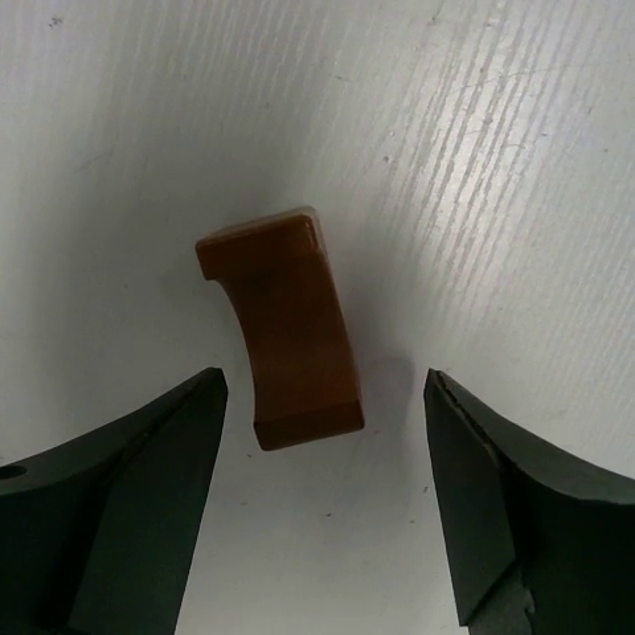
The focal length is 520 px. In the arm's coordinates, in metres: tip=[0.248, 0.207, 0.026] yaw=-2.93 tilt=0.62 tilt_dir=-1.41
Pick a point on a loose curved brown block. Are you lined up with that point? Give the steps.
Loose curved brown block: at (281, 328)
Spot straight below the gripper: (323, 383)
Offset right in the image ≈ -0.012 m
Offset up in the image ≈ 0.017 m
Image right, in the arm's axes = (cos(yaw), sin(yaw)) = (cos(-2.93), sin(-2.93)) = (-0.978, -0.210)
Image up, in the arm's axes = (-sin(yaw), cos(yaw)) = (0.210, -0.978)
Move = offset right × image right + offset up × image up = -0.012 × (-0.978, -0.210) + 0.017 × (0.210, -0.978) = (0.015, -0.014) m
New position = tip + move = (0.248, 0.207) + (0.015, -0.014) = (0.263, 0.193) m
Length of the move = √(0.015² + (-0.014)²) = 0.021 m
Lined up (within 0.02 m)? 0.021 ≥ 0.02, so no
